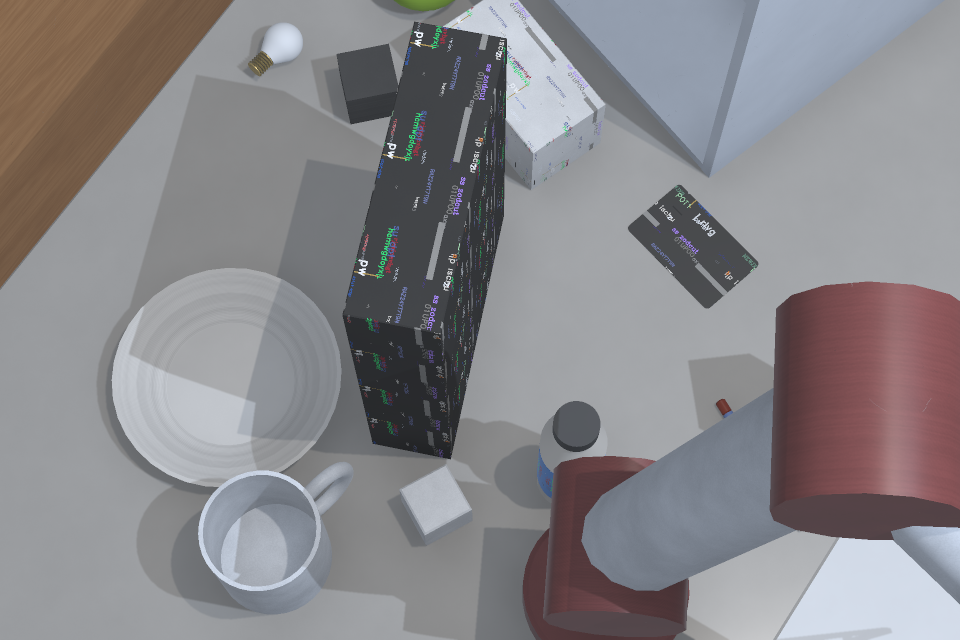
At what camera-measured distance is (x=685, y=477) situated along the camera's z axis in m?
0.909

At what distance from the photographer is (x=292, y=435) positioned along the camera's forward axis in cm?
127.0

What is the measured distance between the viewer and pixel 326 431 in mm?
1284

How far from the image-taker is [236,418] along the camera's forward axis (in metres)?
1.283

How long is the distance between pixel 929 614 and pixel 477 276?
3.651 ft

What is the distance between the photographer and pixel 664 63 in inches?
53.84

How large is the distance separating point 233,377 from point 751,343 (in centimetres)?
37.3

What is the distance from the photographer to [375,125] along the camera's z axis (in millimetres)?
1362

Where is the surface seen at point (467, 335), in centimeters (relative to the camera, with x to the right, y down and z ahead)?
(-0.8, 1.0, 121.0)

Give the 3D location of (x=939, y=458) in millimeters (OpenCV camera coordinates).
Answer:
(190, 57, 747)

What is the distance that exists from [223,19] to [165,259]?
201mm

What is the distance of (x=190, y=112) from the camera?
136.6 centimetres

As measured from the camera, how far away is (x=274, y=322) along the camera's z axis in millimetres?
1302

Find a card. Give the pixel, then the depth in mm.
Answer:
[693, 246], 1328 mm

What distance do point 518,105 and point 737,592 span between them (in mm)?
376

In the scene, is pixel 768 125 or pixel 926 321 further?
pixel 768 125

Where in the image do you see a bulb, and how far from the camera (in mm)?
(277,47), 1355 mm

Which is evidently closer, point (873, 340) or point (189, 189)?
point (873, 340)

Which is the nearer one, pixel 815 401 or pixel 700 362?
pixel 815 401
